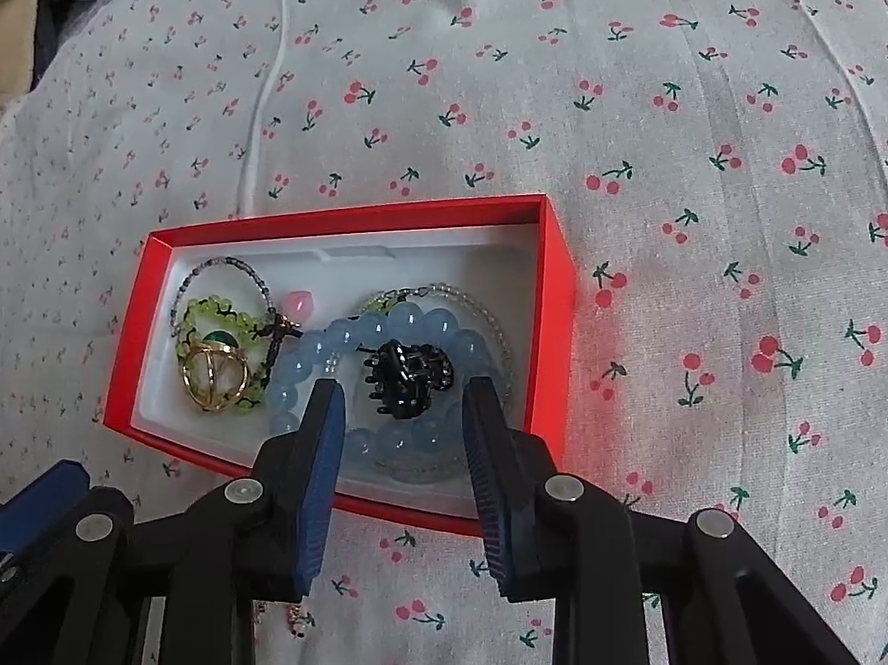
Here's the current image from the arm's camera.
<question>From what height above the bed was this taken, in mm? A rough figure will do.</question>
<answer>173</answer>
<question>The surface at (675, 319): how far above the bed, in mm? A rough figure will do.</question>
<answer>0</answer>
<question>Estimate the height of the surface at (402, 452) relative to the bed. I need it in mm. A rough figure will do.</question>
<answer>35</answer>
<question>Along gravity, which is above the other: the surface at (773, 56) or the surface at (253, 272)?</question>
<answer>surface at (253, 272)</answer>
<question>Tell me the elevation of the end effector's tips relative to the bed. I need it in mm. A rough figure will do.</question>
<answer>52</answer>
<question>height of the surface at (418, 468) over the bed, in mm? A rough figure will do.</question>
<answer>33</answer>
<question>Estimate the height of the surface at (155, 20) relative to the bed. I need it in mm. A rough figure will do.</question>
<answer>27</answer>
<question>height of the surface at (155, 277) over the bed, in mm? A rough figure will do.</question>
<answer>41</answer>
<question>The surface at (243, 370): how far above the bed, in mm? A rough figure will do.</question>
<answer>35</answer>
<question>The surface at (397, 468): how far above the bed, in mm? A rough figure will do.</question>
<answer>35</answer>
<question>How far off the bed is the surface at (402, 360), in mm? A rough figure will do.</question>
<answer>38</answer>
